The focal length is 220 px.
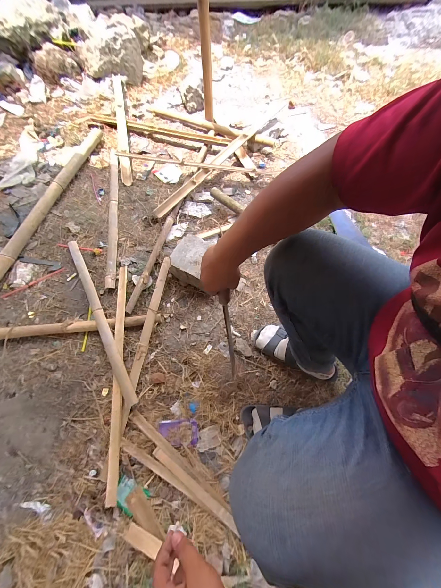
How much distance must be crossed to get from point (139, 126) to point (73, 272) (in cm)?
88.8

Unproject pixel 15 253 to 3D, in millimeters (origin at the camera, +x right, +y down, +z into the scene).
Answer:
(-766, -152, 808)

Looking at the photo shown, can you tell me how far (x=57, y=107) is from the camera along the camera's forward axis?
1.19 meters

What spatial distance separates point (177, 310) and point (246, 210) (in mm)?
510

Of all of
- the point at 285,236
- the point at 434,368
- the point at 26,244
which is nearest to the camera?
the point at 434,368

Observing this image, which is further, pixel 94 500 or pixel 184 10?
pixel 184 10

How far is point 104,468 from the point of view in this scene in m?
0.59

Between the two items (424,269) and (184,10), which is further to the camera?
(184,10)

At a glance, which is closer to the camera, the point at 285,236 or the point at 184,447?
the point at 285,236

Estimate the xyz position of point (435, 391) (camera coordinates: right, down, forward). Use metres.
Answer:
(0.226, 0.102, 0.228)

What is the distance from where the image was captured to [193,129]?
1.16 metres

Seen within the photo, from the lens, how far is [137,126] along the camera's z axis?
115.0 cm

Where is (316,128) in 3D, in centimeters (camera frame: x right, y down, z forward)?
(51.4, -88.8, 116.5)

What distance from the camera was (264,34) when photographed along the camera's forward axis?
1.49 m

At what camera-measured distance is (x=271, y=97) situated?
51.50 inches

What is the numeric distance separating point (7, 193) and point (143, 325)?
2.917 feet

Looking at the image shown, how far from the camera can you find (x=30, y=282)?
0.80 metres

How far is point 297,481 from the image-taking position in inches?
10.29

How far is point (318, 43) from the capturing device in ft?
4.58

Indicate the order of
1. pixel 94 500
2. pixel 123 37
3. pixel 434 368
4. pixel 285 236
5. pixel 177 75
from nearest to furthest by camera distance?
pixel 434 368 < pixel 285 236 < pixel 94 500 < pixel 123 37 < pixel 177 75

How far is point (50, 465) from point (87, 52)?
6.333 feet

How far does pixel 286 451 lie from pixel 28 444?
28.18 inches

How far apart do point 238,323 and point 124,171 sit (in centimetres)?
86.9
